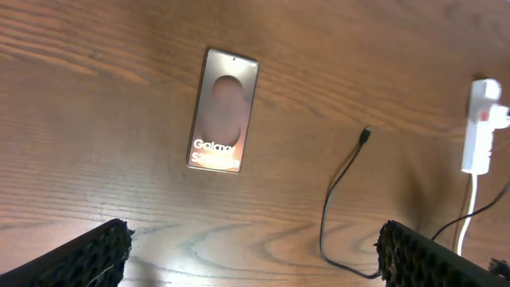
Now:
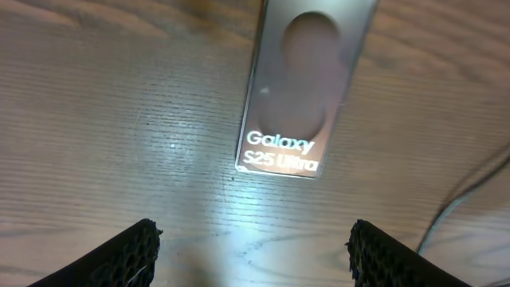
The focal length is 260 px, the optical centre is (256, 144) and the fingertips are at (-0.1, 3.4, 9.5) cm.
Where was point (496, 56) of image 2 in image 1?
[325, 103]
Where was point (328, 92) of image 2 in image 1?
[240, 117]
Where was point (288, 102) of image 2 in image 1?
[218, 122]
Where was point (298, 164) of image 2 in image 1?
[227, 162]
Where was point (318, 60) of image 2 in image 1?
[232, 100]
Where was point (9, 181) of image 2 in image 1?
[11, 177]
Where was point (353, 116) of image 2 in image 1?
[256, 134]
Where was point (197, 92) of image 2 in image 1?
[165, 117]
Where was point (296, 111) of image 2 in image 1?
[222, 127]
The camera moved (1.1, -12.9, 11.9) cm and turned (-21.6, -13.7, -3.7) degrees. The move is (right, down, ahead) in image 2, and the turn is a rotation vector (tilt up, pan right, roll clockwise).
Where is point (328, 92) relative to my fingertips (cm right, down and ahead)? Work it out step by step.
In image 1: (240, 117)
Lens distortion: small
With the camera's turn undone = (240, 117) rotated by (21.6, 13.7, 3.7) degrees = (311, 8)
Disparity in y = 8 - 92 = -84 px
Pixels from centre = 8 - 144 = -136 px
Depth = (focal length * move down - pixels from centre * move ahead) / disparity = (260 * (-12.9) - (-136) * 11.9) / (-84) = (-3354 - (-1618.4)) / (-84) = -1735.6 / (-84) = 20.7 cm
Right of the camera = (x - centre x) * depth / focal length = (328 - 256) * 20.7 / 260 = 5.7 cm
Down from the camera = (y - centre y) * depth / focal length = (92 - 144) * 20.7 / 260 = -4.1 cm
From the fingertips = (right, down, depth) - fingertips = (5.7, -4.1, 20.7) - (-0.1, 3.4, 9.5) = (5.8, -7.5, 11.2) cm
Between the fingers? no
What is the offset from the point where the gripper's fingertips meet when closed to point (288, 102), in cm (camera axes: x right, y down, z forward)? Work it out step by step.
In image 1: (218, 122)
Lens distortion: small
With the camera's turn undone = (218, 122) rotated by (21.6, 13.7, 3.7) degrees = (286, 14)
Disparity in y = 14 - 102 = -88 px
Pixels from centre = 14 - 144 = -130 px
Depth = (focal length * move down - pixels from centre * move ahead) / disparity = (260 * (-12.9) - (-130) * 11.9) / (-88) = (-3354 - (-1547)) / (-88) = -1807 / (-88) = 20.5 cm
Right of the camera = (x - centre x) * depth / focal length = (288 - 256) * 20.5 / 260 = 2.5 cm
Down from the camera = (y - centre y) * depth / focal length = (102 - 144) * 20.5 / 260 = -3.3 cm
From the fingertips = (right, down, depth) - fingertips = (2.5, -3.3, 20.5) - (-0.1, 3.4, 9.5) = (2.6, -6.7, 11.0) cm
Between the fingers? no
